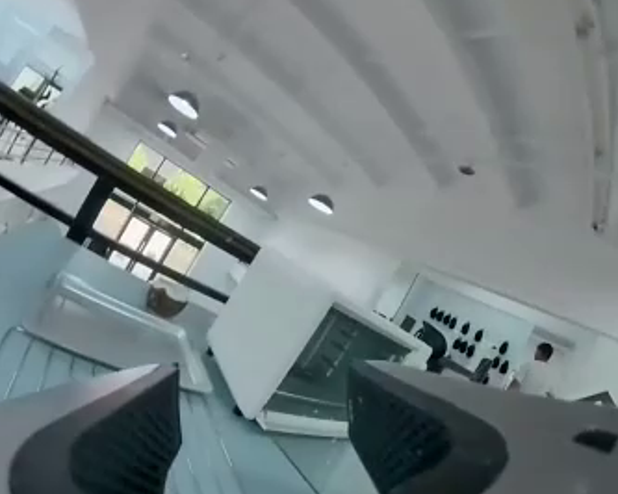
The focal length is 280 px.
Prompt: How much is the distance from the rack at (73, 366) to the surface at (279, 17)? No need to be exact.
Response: The estimated distance from the surface at (279, 17) to the rack at (73, 366) is 13 ft.

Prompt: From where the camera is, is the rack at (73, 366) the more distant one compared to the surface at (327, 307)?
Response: no

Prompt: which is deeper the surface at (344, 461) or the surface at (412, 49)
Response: Of the surface at (344, 461) and the surface at (412, 49), the more distant from the viewpoint is the surface at (412, 49).

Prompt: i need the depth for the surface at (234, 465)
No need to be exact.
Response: The distance between the camera and the surface at (234, 465) comes out to 1 ft.

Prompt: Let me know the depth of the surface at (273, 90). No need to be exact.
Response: The surface at (273, 90) sits 14 ft from the camera.

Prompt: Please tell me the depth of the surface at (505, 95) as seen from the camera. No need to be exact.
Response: The surface at (505, 95) has a depth from the camera of 9 ft.

